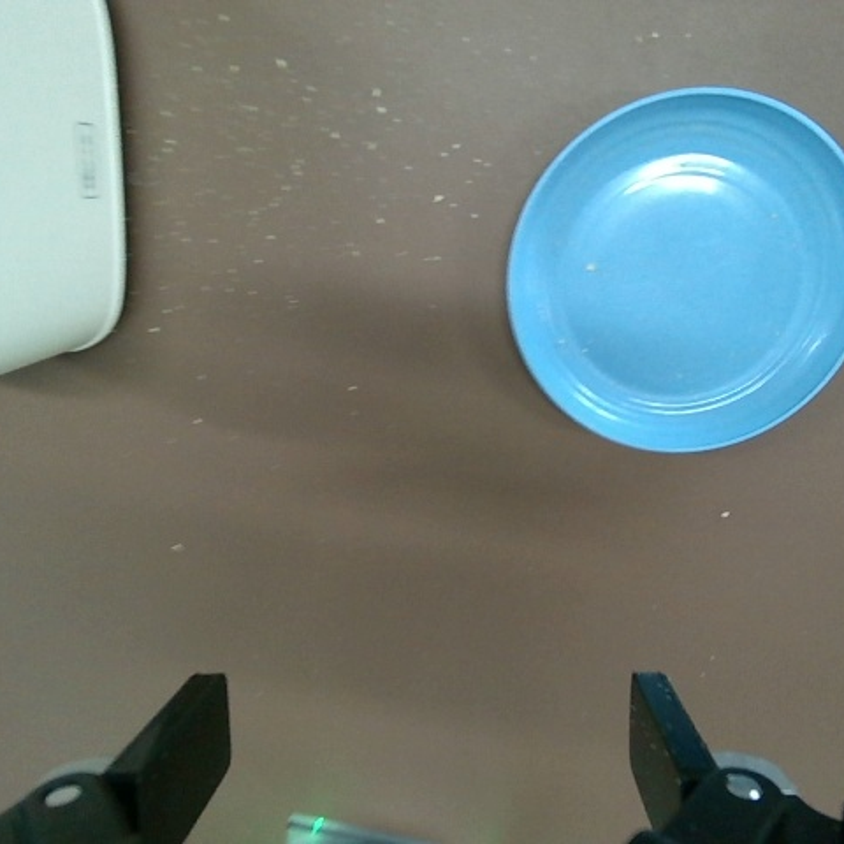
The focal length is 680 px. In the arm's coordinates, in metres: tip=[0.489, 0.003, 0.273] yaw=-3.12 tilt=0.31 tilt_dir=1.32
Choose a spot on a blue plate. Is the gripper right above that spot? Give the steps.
Blue plate: pixel (693, 255)
Where the gripper would land: (495, 361)
Error right in the image ≈ 0.113 m
Error up in the image ≈ 0.065 m
Image right, in the arm's axes = (cos(yaw), sin(yaw)) = (cos(-3.12), sin(-3.12)) = (-1.000, -0.022)
Image up, in the arm's axes = (-sin(yaw), cos(yaw)) = (0.022, -1.000)
Move = error right × image right + error up × image up = 0.113 × (-1.000, -0.022) + 0.065 × (0.022, -1.000) = (-0.112, -0.067) m
Target = tip + move = (0.489, 0.003) + (-0.112, -0.067) = (0.377, -0.064) m
Length of the move = √((-0.112)² + (-0.067)²) = 0.131 m
Lined up (within 0.02 m)? 0.131 ≥ 0.02, so no
